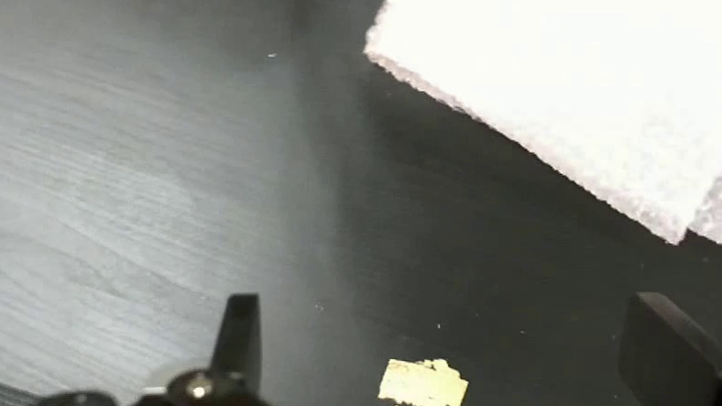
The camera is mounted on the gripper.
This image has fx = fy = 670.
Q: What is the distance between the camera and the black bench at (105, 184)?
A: Estimated at 38.4 cm.
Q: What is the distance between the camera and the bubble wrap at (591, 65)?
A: Estimated at 40.6 cm.
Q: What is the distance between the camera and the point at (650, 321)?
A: Estimated at 14.9 cm.
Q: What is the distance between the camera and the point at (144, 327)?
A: Estimated at 38.6 cm.
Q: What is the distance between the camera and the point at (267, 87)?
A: Estimated at 39.4 cm.
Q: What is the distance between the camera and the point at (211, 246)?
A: Estimated at 39.0 cm.
